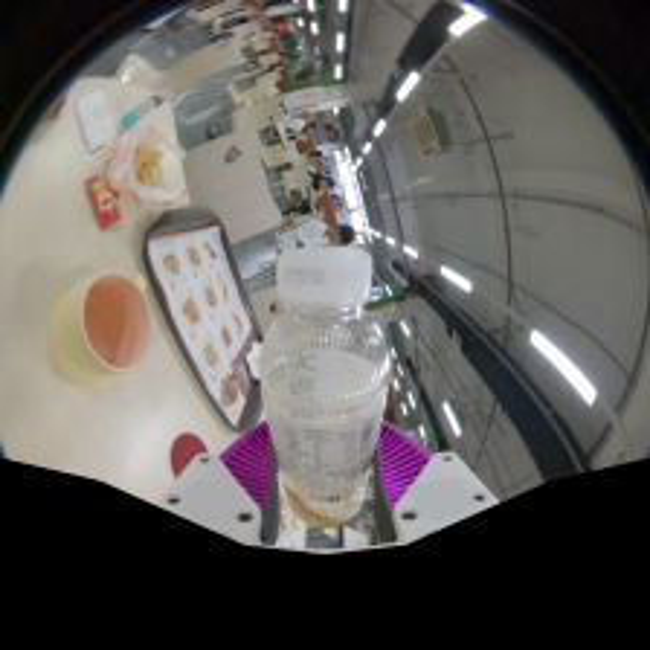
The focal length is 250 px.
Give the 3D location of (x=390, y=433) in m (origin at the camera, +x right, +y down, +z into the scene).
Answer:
(0.033, 0.056, 0.120)

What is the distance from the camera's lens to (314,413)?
0.287 ft

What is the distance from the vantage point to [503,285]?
3409mm

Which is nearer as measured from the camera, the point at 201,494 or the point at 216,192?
the point at 201,494

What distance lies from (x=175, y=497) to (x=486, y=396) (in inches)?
224.26

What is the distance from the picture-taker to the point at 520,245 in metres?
2.704

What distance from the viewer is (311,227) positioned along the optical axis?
2445 millimetres

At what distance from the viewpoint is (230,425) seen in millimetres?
413

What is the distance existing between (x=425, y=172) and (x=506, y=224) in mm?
2541

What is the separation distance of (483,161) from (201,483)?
4.498m

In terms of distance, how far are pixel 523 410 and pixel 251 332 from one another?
387.3cm

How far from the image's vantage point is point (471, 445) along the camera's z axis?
200.51 inches

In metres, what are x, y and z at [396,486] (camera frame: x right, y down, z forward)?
(0.027, 0.061, 0.079)

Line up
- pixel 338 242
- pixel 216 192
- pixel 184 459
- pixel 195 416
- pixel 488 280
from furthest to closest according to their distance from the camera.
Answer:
pixel 488 280
pixel 338 242
pixel 216 192
pixel 195 416
pixel 184 459

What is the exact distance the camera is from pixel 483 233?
353.5cm

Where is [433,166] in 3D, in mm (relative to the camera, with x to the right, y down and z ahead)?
(2230, -3239, 4123)

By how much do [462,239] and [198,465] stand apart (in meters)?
5.216

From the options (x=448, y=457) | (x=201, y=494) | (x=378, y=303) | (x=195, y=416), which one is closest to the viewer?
(x=201, y=494)

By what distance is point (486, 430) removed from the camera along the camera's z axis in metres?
4.455

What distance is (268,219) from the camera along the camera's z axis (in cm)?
70.3

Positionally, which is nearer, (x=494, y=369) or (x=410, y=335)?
(x=494, y=369)

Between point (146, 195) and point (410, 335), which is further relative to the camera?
point (410, 335)

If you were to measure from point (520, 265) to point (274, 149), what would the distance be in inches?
149.61
